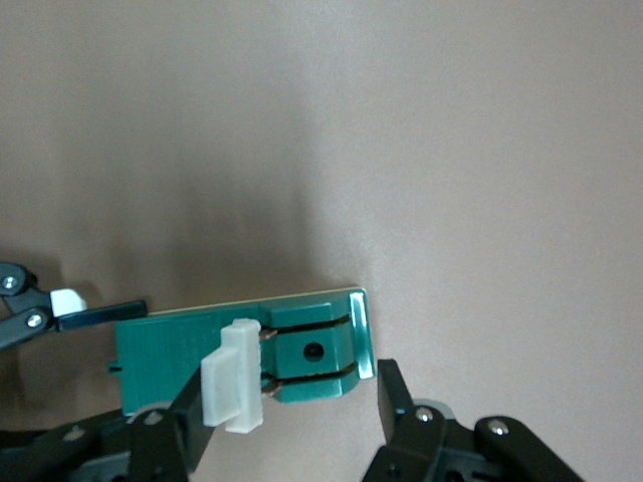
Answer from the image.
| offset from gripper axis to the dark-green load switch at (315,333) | right by 0.7 cm, up by 2.0 cm |
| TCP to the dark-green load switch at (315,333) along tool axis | 0.5 cm |
